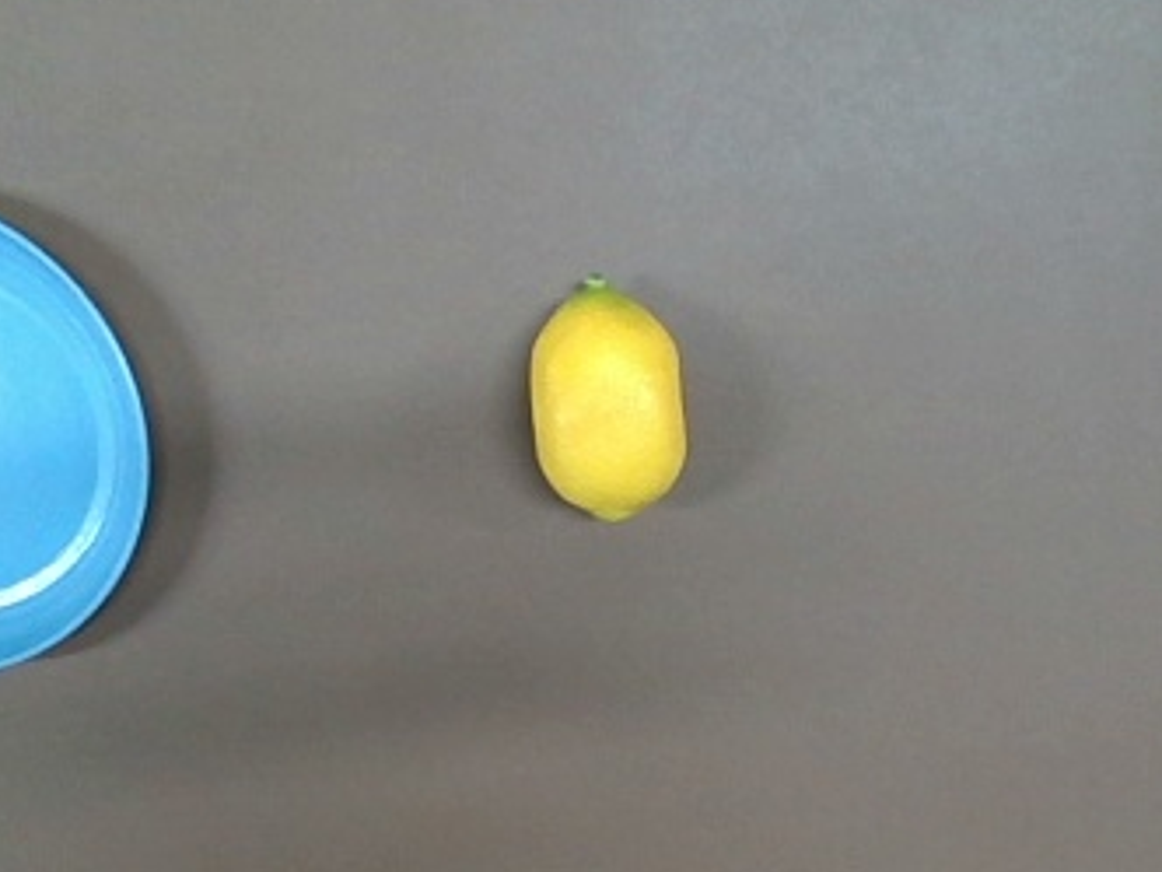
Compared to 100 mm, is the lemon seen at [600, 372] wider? no
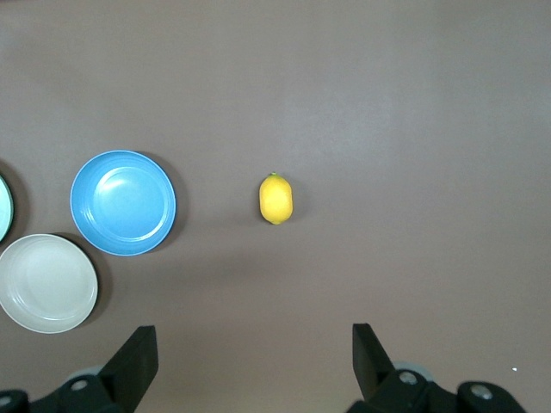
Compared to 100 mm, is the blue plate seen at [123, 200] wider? yes
